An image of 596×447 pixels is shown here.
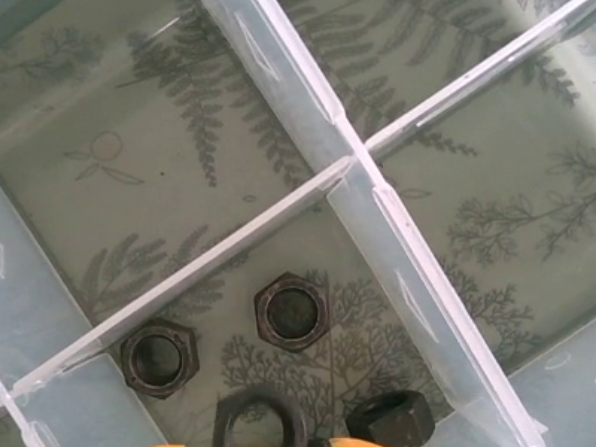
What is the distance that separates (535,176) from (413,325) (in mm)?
51

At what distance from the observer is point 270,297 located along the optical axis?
0.146m

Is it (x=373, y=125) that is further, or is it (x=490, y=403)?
(x=373, y=125)

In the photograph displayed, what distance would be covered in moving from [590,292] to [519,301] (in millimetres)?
18

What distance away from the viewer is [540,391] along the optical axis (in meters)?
0.134

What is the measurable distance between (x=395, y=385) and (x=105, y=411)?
7.4 centimetres

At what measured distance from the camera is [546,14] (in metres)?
0.162

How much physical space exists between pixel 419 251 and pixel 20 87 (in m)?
0.118

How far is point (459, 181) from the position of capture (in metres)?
0.158

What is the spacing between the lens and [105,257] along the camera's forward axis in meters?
0.153

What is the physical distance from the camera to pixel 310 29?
0.520 feet

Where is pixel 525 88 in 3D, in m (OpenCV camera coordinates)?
(0.059, -0.035, 0.160)

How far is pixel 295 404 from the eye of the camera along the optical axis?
0.152 meters

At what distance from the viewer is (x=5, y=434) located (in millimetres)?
148

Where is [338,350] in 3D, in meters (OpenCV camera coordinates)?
(0.011, 0.033, 0.154)

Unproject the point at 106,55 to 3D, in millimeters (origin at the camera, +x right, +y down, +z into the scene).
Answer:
(-52, -45, 156)

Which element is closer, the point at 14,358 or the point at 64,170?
the point at 14,358

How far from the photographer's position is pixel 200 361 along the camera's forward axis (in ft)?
0.499

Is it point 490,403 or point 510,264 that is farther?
point 510,264

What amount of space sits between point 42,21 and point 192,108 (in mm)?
48

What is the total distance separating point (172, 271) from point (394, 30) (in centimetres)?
8.7
